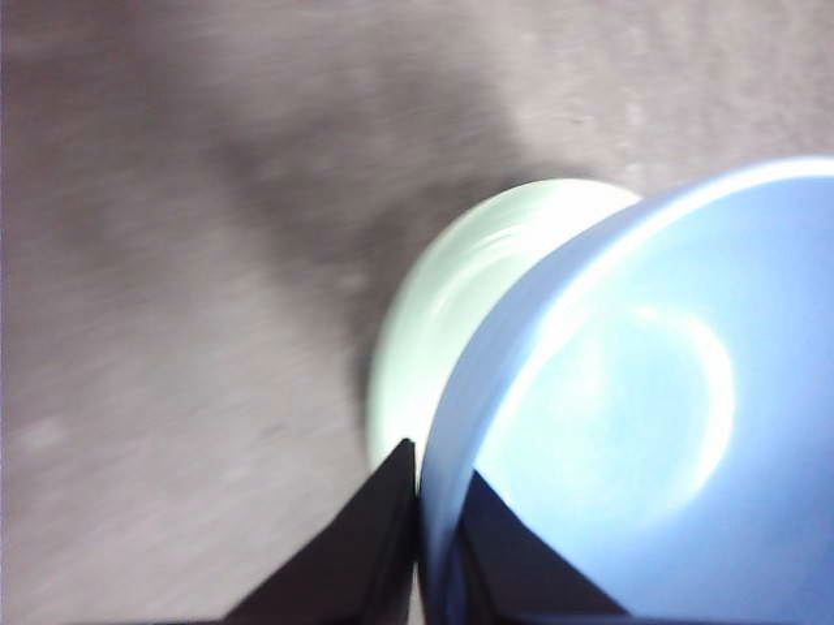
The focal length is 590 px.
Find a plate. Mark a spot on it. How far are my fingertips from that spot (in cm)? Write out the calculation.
Where the fingertips would meet: pixel (431, 455), depth ≈ 12.3 cm
Plate: pixel (456, 300), depth ≈ 27.0 cm
Ahead = object depth − fingertip depth = 27.0 − 12.3 = 14.7 cm
Right of the fingertips ≈ 1.3 cm
Down from the fingertips ≈ -3.6 cm
Distance = √(ahead² + right² + down²) = √(14.7² + 1.3² + (-3.6)²) = 15.2 cm
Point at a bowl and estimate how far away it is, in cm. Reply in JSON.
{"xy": [652, 417], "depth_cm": 16.6}
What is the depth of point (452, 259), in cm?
26.0
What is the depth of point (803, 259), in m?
0.141
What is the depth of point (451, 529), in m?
0.088
